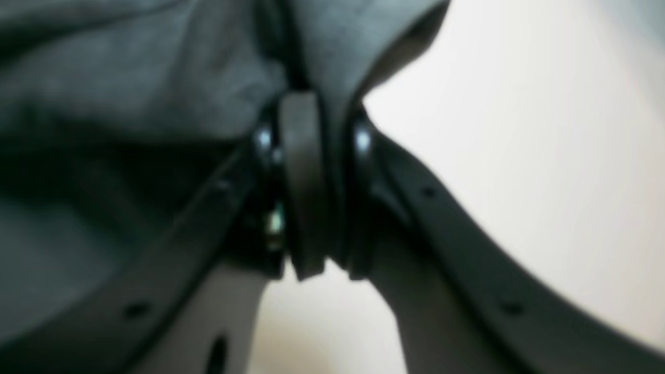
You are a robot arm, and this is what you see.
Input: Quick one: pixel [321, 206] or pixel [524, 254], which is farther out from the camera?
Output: pixel [524, 254]
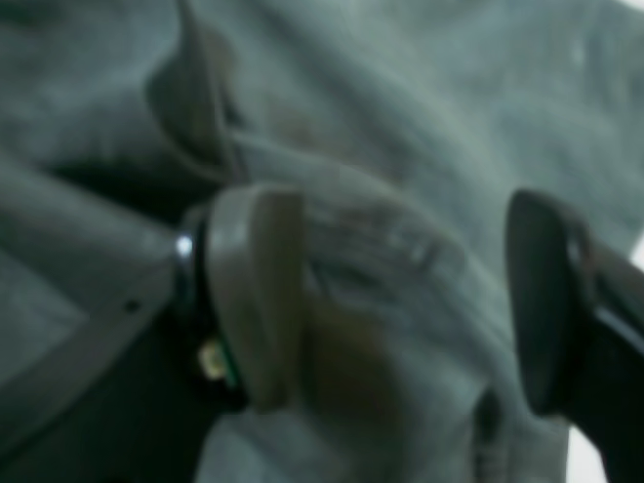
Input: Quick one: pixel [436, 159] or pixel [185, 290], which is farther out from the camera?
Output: pixel [436, 159]
